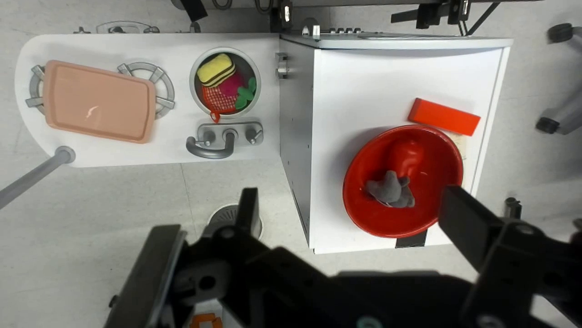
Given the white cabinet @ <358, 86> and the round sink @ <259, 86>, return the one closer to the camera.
The white cabinet
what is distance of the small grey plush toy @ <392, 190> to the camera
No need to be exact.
45 centimetres
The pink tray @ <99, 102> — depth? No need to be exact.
74 centimetres
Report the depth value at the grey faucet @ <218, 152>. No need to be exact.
69 centimetres
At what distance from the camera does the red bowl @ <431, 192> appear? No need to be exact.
47 centimetres
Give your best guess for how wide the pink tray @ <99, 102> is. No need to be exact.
15 centimetres
